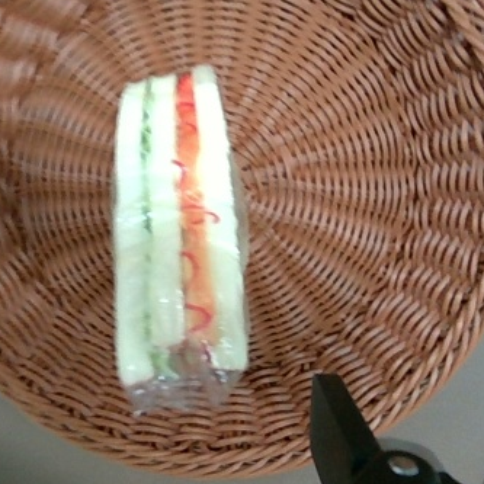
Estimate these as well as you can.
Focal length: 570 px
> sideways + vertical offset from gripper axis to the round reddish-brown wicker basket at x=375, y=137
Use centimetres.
Move the gripper 10.8 cm to the right and 6.4 cm up.
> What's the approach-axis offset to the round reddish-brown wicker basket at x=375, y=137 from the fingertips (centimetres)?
Approximately 14.0 cm.
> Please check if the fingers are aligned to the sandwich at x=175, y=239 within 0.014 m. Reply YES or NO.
NO
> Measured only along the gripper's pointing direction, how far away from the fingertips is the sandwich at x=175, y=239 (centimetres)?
That'd be 6.0 cm.
